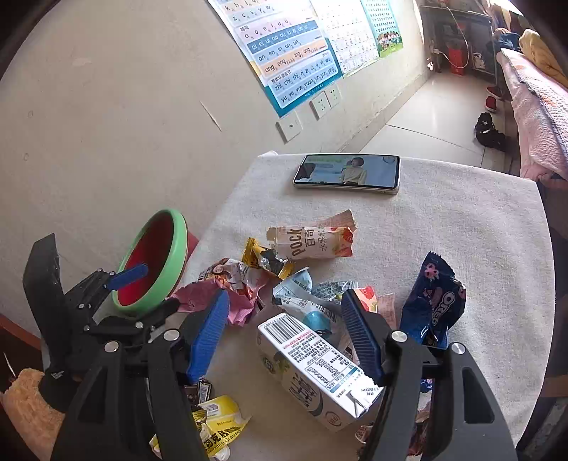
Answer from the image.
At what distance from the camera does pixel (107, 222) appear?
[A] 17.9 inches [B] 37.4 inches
[A]
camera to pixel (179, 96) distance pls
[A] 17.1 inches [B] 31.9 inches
[A]
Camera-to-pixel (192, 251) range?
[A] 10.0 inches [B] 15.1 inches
[B]
